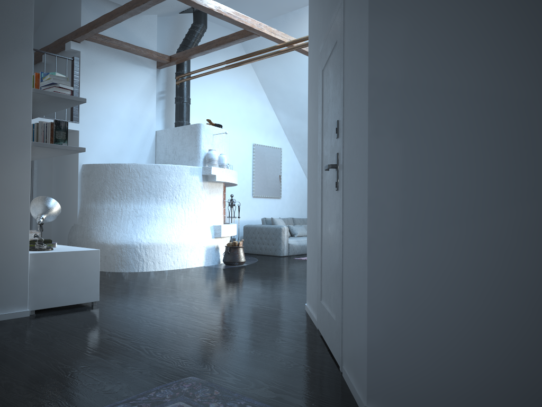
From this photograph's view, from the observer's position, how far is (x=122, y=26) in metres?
7.90

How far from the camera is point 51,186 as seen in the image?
25.8 ft

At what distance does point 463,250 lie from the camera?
5.64 feet

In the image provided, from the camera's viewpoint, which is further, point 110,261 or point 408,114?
point 110,261

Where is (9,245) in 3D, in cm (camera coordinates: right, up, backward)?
(-207, -33, -371)

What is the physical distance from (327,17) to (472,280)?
7.14 ft

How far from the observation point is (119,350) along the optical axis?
2.90 m

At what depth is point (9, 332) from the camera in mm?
3293

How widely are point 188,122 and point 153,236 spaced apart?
2.60 metres

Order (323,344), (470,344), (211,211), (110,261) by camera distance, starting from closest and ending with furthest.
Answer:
1. (470,344)
2. (323,344)
3. (110,261)
4. (211,211)

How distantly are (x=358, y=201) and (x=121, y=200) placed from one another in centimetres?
560

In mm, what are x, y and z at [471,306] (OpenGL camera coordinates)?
(725, -371, -1699)

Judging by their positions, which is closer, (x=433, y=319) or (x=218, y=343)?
(x=433, y=319)

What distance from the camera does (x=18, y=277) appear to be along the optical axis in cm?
376

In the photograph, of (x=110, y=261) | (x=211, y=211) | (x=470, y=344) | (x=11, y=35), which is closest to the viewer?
(x=470, y=344)

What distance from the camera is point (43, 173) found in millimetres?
7781

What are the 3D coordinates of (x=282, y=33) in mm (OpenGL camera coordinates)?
(174, 2604, -7182)

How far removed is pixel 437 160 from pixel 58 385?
205cm

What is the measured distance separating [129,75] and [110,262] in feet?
10.8

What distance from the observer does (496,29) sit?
166 centimetres

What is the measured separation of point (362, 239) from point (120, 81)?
22.5 ft

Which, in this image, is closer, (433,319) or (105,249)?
(433,319)

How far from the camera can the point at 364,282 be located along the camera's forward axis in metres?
2.03
